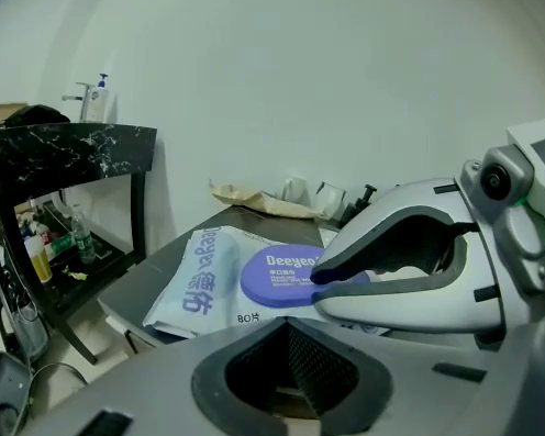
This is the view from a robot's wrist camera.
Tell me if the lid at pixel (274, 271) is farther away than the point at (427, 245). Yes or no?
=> Yes.
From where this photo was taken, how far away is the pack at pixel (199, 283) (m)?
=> Around 0.091 m.
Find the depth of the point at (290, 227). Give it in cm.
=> Around 30.4 cm.
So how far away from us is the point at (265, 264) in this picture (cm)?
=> Around 13.3 cm.
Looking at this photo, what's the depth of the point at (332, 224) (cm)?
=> Around 43.4 cm.
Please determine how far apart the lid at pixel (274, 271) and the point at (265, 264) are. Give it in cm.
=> Around 1.0 cm.
